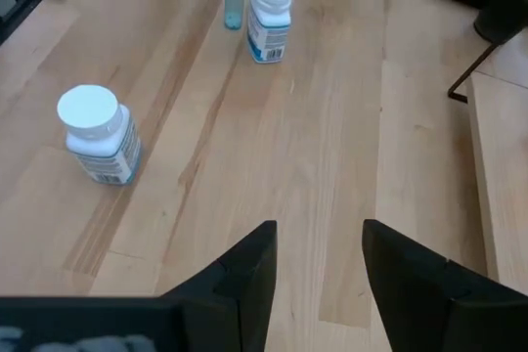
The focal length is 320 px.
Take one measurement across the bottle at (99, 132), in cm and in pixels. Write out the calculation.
True size ≈ 8.5 cm
Opposite edges: (86, 85), (114, 183)
Size in the image = √((114 - 86)² + (183 - 85)²) = 102 px
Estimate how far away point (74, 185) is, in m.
0.28
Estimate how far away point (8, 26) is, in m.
0.34
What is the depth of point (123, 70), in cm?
34.3
